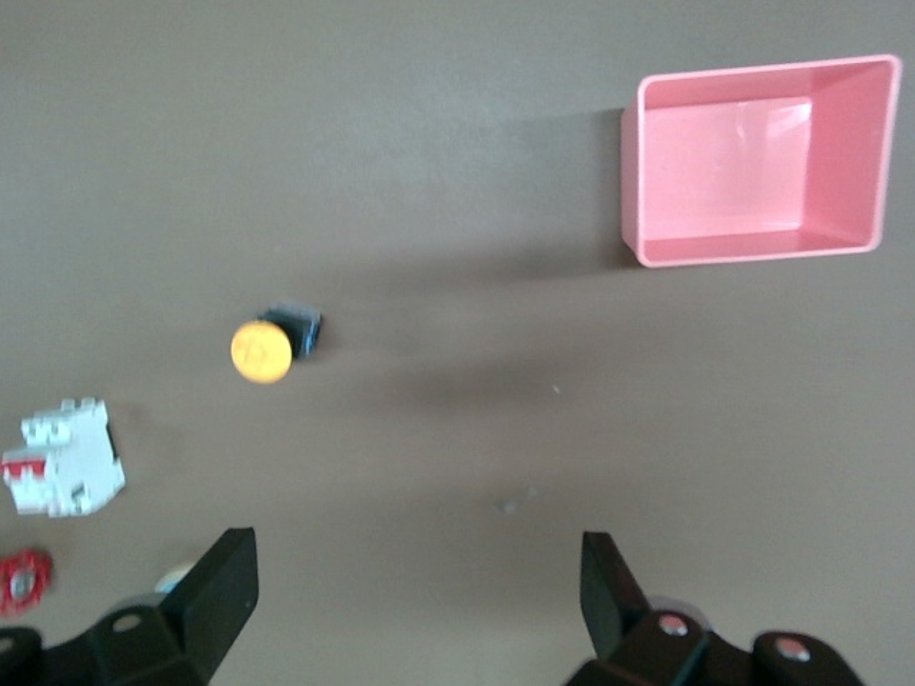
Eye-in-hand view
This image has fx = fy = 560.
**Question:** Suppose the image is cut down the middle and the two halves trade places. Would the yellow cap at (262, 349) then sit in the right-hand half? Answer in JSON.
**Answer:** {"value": "yes"}

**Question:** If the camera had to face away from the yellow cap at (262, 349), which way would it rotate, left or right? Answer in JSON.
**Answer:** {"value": "right"}

